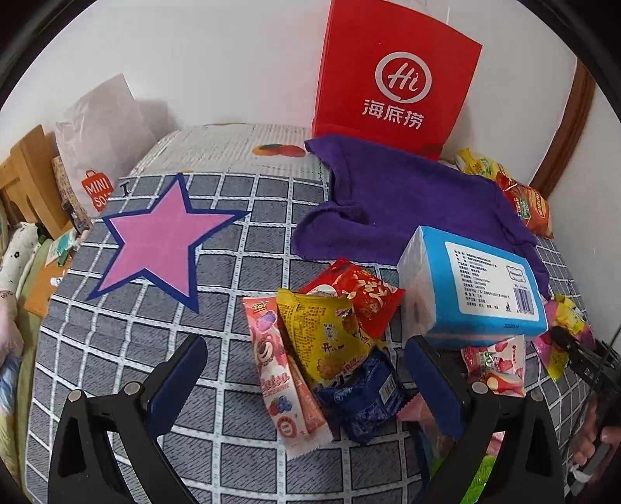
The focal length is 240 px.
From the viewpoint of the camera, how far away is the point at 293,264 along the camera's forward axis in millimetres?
211

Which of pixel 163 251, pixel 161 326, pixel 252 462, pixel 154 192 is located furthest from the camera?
pixel 154 192

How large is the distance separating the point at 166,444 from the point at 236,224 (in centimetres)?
20.7

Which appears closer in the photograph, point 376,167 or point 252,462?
point 252,462

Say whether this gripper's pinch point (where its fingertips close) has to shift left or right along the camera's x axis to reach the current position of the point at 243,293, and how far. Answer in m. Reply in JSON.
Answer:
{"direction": "left", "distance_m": 0.051}

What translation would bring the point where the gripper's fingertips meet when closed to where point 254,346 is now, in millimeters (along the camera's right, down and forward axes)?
(-34, 16, 19)

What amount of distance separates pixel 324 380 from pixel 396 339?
0.254 feet

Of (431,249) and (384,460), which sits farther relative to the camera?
(431,249)

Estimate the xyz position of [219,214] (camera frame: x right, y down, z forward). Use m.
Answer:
(-0.091, -0.058, 0.237)

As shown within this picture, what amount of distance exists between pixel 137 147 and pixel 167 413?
0.466m

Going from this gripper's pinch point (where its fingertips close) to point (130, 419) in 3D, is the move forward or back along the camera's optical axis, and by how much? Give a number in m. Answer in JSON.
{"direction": "back", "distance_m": 0.084}

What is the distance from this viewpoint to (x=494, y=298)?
143 millimetres

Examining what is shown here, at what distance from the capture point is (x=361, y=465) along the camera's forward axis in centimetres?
11.7

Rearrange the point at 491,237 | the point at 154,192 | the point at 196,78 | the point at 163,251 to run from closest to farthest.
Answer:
the point at 163,251 → the point at 154,192 → the point at 491,237 → the point at 196,78

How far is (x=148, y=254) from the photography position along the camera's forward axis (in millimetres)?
198

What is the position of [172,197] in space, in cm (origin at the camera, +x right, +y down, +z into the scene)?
(-16.0, -8.6, 24.4)

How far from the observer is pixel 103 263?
0.598 ft

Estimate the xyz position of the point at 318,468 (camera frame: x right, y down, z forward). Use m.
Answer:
(0.008, 0.129, 0.114)

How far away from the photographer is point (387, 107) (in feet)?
0.910

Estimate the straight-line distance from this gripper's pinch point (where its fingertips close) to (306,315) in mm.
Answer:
10

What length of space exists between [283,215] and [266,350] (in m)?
0.148

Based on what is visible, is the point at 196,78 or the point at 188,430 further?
the point at 196,78

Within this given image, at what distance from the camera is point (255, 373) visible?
152 millimetres

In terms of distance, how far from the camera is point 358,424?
0.414 ft

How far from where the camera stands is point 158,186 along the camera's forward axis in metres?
0.250

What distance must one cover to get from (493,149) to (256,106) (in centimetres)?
56.6

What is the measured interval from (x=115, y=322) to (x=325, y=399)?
177 millimetres
